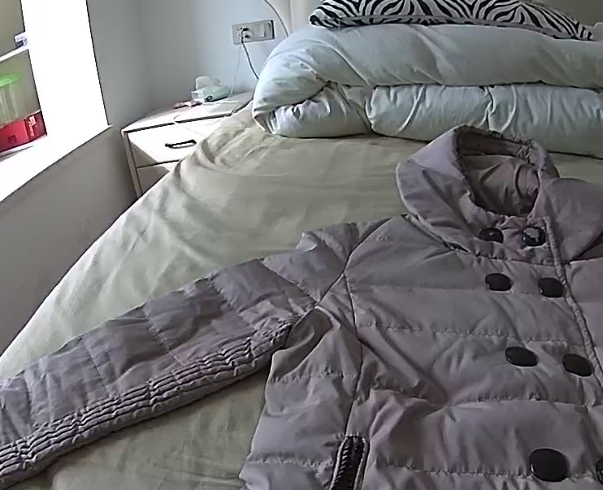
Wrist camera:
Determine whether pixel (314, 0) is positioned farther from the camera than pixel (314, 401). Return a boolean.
True
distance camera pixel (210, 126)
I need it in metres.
It's roughly 1.74 m from the lens.
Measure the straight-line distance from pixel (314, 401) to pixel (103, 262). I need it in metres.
approx 0.42 m
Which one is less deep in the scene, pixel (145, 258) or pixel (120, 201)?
That's pixel (145, 258).
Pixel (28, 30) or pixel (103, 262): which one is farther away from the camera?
Looks like pixel (28, 30).
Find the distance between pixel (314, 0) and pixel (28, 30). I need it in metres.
It comes to 1.10 m.
